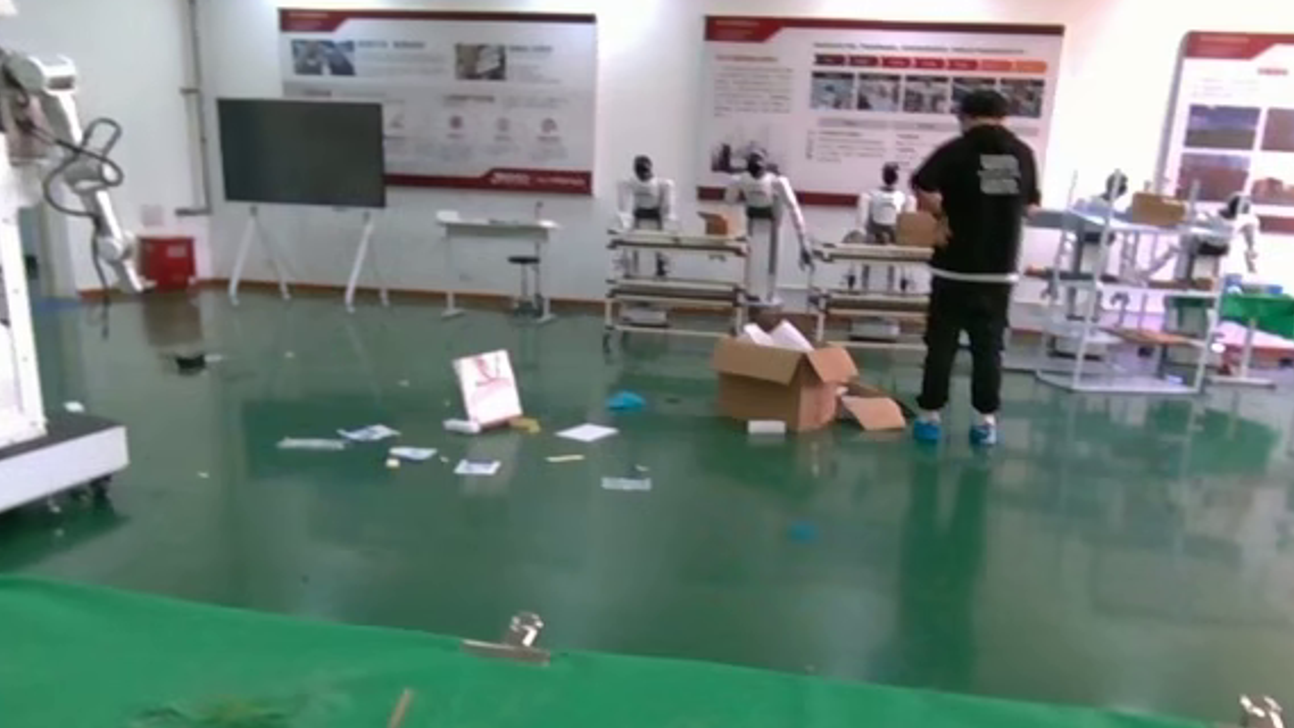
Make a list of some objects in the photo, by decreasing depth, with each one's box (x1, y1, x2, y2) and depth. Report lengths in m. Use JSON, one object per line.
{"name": "stool", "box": [507, 255, 553, 323], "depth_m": 7.546}
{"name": "white desk", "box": [437, 212, 559, 321], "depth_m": 7.386}
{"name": "red box", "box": [139, 237, 196, 291], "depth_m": 7.291}
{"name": "black display screen", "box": [218, 100, 387, 209], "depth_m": 7.239}
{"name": "wall poster", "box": [280, 9, 598, 193], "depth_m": 7.228}
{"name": "wall poster", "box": [698, 16, 1064, 205], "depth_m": 7.137}
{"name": "humanoid robot", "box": [616, 155, 675, 280], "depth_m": 7.098}
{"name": "humanoid robot", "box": [846, 162, 916, 291], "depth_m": 7.097}
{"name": "humanoid robot", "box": [725, 152, 810, 305], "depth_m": 6.984}
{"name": "humanoid robot", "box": [1171, 191, 1260, 284], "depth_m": 6.512}
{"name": "flattened brown cardboard box", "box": [712, 337, 857, 432], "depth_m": 4.443}
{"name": "white sign board", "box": [455, 350, 523, 428], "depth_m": 4.244}
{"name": "metal clip", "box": [464, 612, 550, 664], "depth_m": 0.788}

